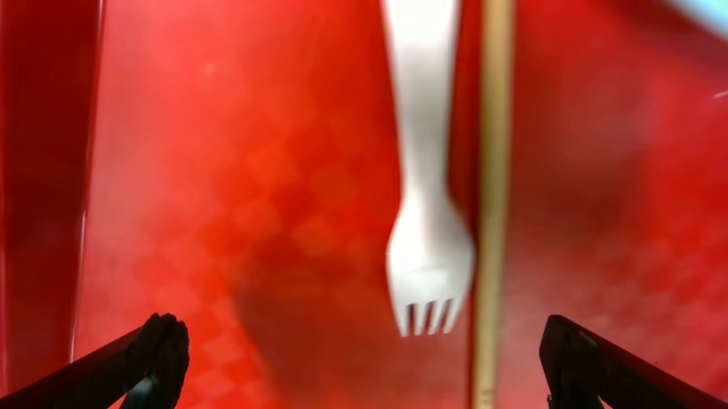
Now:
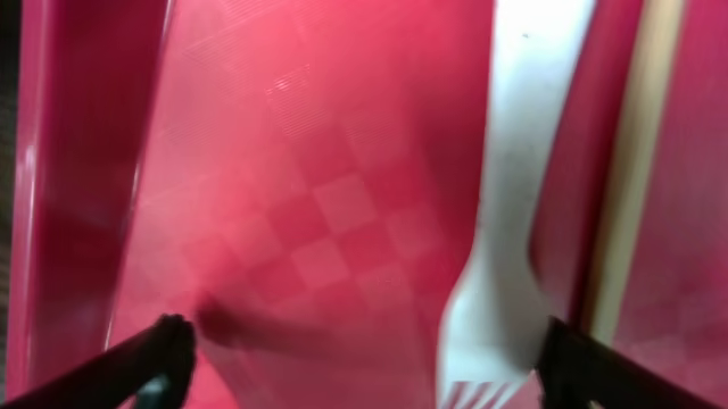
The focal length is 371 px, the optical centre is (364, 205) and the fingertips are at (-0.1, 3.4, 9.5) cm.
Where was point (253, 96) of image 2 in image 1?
[182, 82]
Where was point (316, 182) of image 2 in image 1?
[246, 151]
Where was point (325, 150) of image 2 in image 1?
[251, 122]
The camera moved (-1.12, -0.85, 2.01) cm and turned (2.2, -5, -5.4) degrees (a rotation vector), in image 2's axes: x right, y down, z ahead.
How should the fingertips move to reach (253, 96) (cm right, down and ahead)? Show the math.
Same point in image 1: (182, 82)
Lens distortion: small
With the camera's turn undone = (182, 82) rotated by (-2.2, 5, 5.4) degrees = (233, 87)
Parallax in x = 233 − 253 = -20 px
Pixels from centre = 233 − 364 = -131 px
Depth = (focal length × move right − pixels from centre × move ahead) ÷ parallax = (371 × (-1.12) − (-131) × 2.01) ÷ (-20) = (-415.52 − (-263.31)) ÷ (-20) = -152.21 ÷ (-20) = 7.6 cm
Right of the camera = (x − centre x) × depth ÷ focal length = (253 − 364) × 7.6 ÷ 371 = -2.3 cm
Down from the camera = (y − centre y) × depth ÷ focal length = (96 − 205) × 7.6 ÷ 371 = -2.2 cm
Offset = (right, down, depth) − fingertips = (-2.3, -2.2, 7.6) − (-0.1, 3.4, 9.5) = (-2.2, -5.6, -1.9) cm
Would closing now pinch that exact spot? no
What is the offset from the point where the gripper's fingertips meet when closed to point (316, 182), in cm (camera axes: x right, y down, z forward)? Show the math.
Same point in image 1: (246, 151)
Lens distortion: small
With the camera's turn undone = (246, 151) rotated by (-2.2, 5, 5.4) degrees = (286, 157)
Parallax in x = 286 − 316 = -30 px
Pixels from centre = 286 − 364 = -78 px
Depth = (focal length × move right − pixels from centre × move ahead) ÷ parallax = (371 × (-1.12) − (-78) × 2.01) ÷ (-30) = (-415.52 − (-156.78)) ÷ (-30) = -258.74 ÷ (-30) = 8.6 cm
Right of the camera = (x − centre x) × depth ÷ focal length = (316 − 364) × 8.6 ÷ 371 = -1.1 cm
Down from the camera = (y − centre y) × depth ÷ focal length = (182 − 205) × 8.6 ÷ 371 = -0.5 cm
Offset = (right, down, depth) − fingertips = (-1.1, -0.5, 8.6) − (-0.1, 3.4, 9.5) = (-1.0, -3.9, -0.9) cm
Would closing now pinch that exact spot? no
